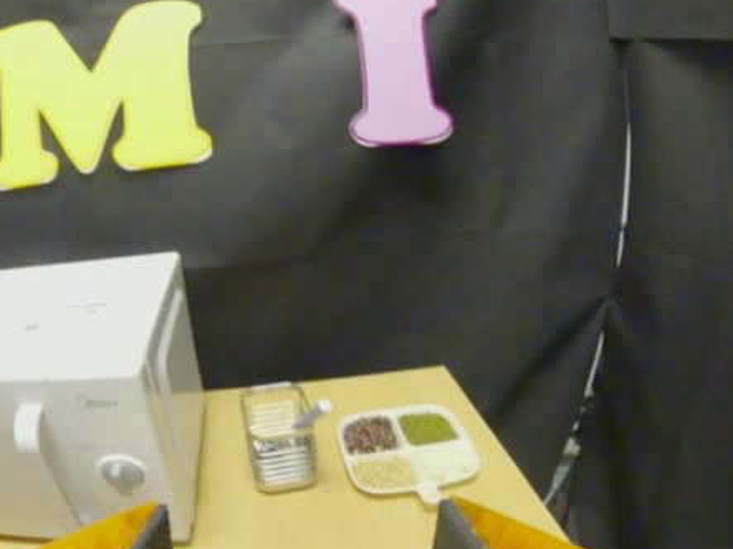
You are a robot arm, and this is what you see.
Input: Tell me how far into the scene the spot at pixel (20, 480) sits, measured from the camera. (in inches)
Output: 15 in.
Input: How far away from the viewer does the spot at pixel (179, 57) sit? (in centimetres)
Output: 69 cm.
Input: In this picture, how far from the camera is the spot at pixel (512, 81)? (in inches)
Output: 31 in.
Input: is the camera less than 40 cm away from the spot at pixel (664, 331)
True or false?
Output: False.
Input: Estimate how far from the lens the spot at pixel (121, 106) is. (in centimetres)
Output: 69 cm.
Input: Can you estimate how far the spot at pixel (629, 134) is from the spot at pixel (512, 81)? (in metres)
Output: 0.24 m.
